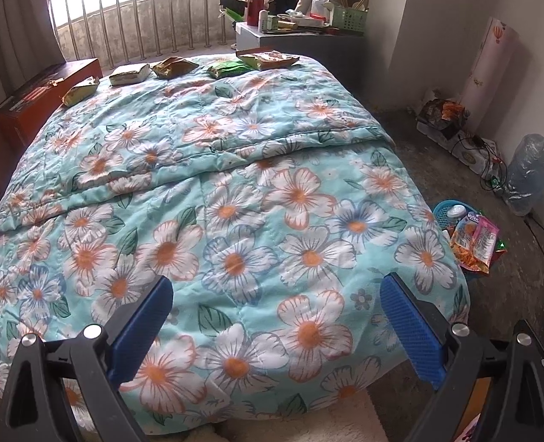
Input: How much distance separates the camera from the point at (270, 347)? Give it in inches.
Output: 6.9 in
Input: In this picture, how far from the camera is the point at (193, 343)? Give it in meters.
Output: 0.172 m
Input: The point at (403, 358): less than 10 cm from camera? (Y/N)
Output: N
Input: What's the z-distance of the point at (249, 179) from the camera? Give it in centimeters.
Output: 27.0 cm
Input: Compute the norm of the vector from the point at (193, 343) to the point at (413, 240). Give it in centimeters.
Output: 21.6 cm
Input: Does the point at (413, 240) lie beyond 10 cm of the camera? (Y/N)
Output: Y
